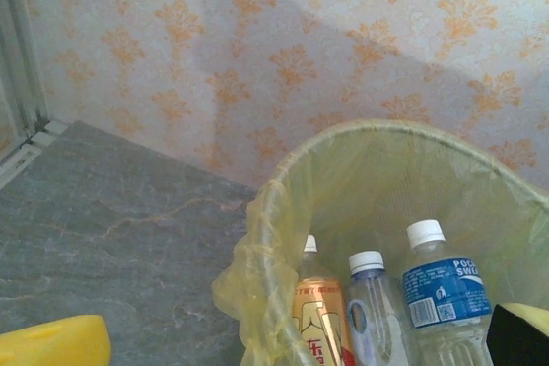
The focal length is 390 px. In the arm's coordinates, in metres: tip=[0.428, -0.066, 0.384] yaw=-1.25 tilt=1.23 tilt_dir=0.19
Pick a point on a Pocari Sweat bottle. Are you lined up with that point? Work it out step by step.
Pocari Sweat bottle: at (443, 324)
Spot straight below the gripper: below the image
Error right in the image: about 0.175 m
Error up in the image: about 0.089 m
Image right, in the arm's axes = (cos(yaw), sin(yaw)) = (cos(-1.25), sin(-1.25)) = (0.315, -0.949)
Image up, in the arm's axes = (-sin(yaw), cos(yaw)) = (0.949, 0.315)
Move = error right * image right + error up * image up = 0.175 * (0.315, -0.949) + 0.089 * (0.949, 0.315) = (0.140, -0.138) m
Goal = tip + move = (0.428, -0.066) + (0.140, -0.138) = (0.568, -0.204) m
Distance to move = sqrt(0.140^2 + (-0.138)^2) = 0.197 m
Lined up (within 0.02 m)? 0.197 >= 0.02, so no
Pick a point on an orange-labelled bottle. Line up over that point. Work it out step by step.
Orange-labelled bottle: at (321, 333)
Spot straight below the gripper: below the image
Error right in the image: about 0.092 m
Error up in the image: about 0.089 m
Image right, in the arm's axes = (cos(yaw), sin(yaw)) = (cos(-1.25), sin(-1.25)) = (0.315, -0.949)
Image up, in the arm's axes = (-sin(yaw), cos(yaw)) = (0.949, 0.315)
Move = error right * image right + error up * image up = 0.092 * (0.315, -0.949) + 0.089 * (0.949, 0.315) = (0.113, -0.059) m
Goal = tip + move = (0.428, -0.066) + (0.113, -0.059) = (0.541, -0.125) m
Distance to move = sqrt(0.113^2 + (-0.059)^2) = 0.127 m
Lined up before the move (within 0.02 m)? 0.127 >= 0.02, so no
